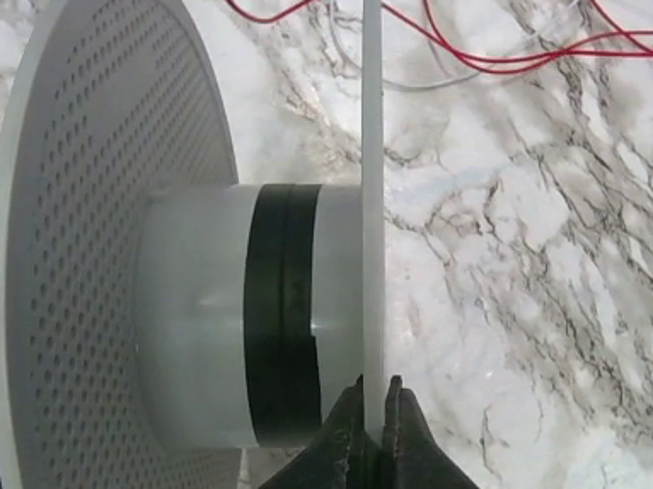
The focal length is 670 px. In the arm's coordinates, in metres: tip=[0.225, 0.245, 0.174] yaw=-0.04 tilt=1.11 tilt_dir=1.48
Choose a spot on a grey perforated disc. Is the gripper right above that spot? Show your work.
Grey perforated disc: at (115, 111)
Going straight down, the gripper lands at: (381, 403)
Error right in the image ≈ -0.063 m
Error up in the image ≈ 0.069 m
Image right, in the arm's axes = (cos(yaw), sin(yaw)) = (cos(-0.04), sin(-0.04)) = (0.999, -0.040)
Image up, in the arm's axes = (-sin(yaw), cos(yaw)) = (0.040, 0.999)
Move = error right * image right + error up * image up = -0.063 * (0.999, -0.040) + 0.069 * (0.040, 0.999) = (-0.060, 0.071) m
New position = tip + move = (0.225, 0.245) + (-0.060, 0.071) = (0.165, 0.316) m
Distance to move = sqrt((-0.060)^2 + 0.071^2) = 0.093 m
Lined up (within 0.02 m)? 0.093 >= 0.02, so no
